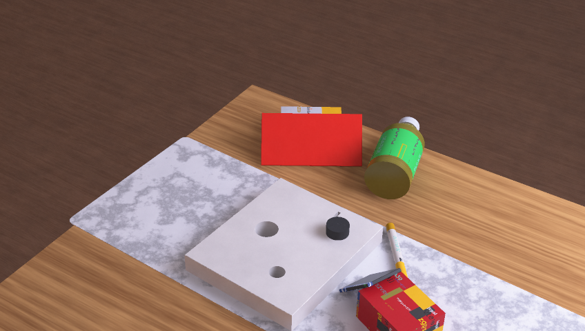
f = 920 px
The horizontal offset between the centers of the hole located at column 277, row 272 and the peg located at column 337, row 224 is 100 millimetres.
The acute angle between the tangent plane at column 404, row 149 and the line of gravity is 65°.
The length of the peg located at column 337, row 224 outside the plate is 13 millimetres.
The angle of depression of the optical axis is 38°.
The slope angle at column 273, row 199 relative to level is 0°.
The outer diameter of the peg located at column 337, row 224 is 28 millimetres.
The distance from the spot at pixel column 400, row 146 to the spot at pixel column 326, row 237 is 175 millimetres.
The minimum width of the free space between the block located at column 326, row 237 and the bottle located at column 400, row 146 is 65 millimetres.
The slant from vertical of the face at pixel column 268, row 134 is 44°.
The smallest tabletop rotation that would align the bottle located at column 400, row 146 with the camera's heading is 18°.
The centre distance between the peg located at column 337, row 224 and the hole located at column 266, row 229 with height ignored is 86 millimetres.
